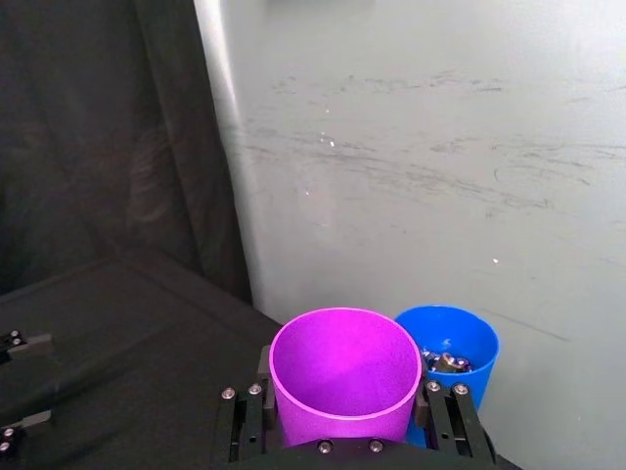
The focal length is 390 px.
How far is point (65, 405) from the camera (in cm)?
43.1
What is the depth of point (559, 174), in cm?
45.6
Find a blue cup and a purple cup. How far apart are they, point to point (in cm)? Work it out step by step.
Blue cup: pixel (440, 328), depth: about 25.9 cm
Purple cup: pixel (346, 364), depth: about 16.7 cm
Gap in the image plane: about 7.2 cm
Depth gap = 25.9 - 16.7 = 9.2 cm
Total distance = sqrt(gap in the image plane^2 + depth gap^2) = sqrt(7.2^2 + 9.2^2) = 11.7 cm
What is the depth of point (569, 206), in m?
0.460
